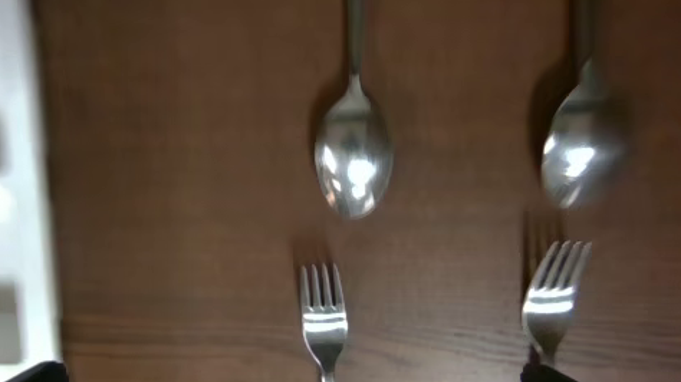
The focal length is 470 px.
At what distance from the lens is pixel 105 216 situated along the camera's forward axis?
10.56 inches

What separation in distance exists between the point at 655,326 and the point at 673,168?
89 millimetres

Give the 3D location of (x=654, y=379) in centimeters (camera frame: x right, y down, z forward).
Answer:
(18.0, 11.0, 28.3)

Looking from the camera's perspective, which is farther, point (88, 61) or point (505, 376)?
point (505, 376)

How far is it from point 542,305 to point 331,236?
0.13 meters

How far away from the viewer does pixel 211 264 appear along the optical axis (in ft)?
0.89

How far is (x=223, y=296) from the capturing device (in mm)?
274

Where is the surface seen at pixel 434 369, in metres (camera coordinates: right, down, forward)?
(0.055, 0.107, 0.281)

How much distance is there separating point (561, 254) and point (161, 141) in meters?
0.24

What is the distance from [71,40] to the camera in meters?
0.26

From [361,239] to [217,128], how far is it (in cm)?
10.5

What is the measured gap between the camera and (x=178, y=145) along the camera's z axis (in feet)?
0.87

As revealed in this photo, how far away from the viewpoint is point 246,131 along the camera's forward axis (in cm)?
26.5

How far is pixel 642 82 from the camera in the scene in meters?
0.27

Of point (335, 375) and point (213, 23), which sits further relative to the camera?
point (335, 375)

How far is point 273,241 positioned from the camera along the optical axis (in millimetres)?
272

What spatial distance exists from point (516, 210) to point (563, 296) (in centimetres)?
5.7

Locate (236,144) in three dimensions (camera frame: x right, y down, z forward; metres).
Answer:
(-0.061, -0.027, 0.266)

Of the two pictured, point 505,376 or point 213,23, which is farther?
point 505,376

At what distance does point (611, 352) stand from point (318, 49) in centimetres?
24.1

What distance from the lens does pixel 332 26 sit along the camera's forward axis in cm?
26.1
